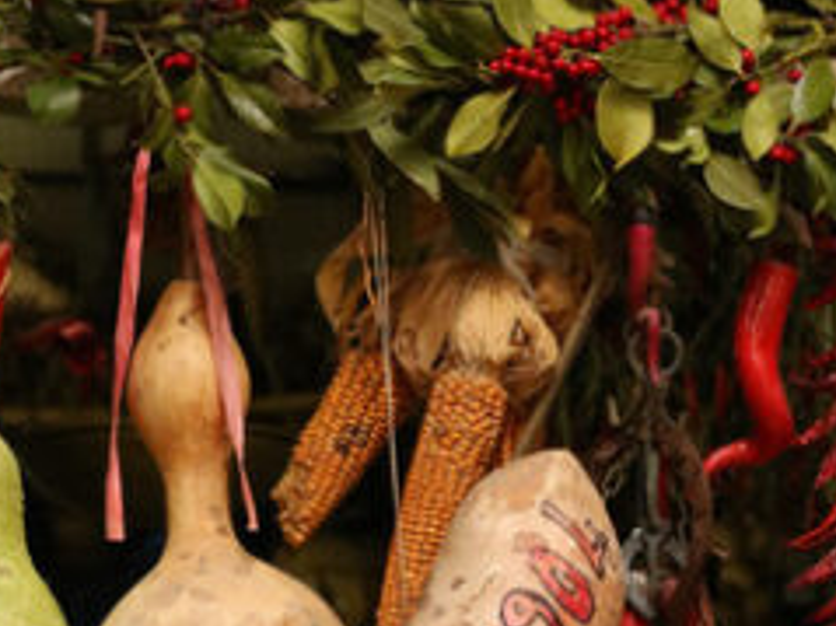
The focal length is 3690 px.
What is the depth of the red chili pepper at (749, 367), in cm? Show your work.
Opposite edges: (786, 260), (742, 470)
Real size ≈ 22.6 cm
Apparent size = √((786 - 742)² + (470 - 260)²) = 215 px
Distance from the camera = focal length · real size / apparent size = 3690 · 22.6 / 215 = 387.9 cm
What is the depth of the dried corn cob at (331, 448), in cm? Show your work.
Opposite edges: (386, 357), (288, 547)
Real size ≈ 22.4 cm
Apparent size = √((386 - 288)² + (547 - 357)²) = 214 px
Distance from the camera = focal length · real size / apparent size = 3690 · 22.4 / 214 = 386.2 cm
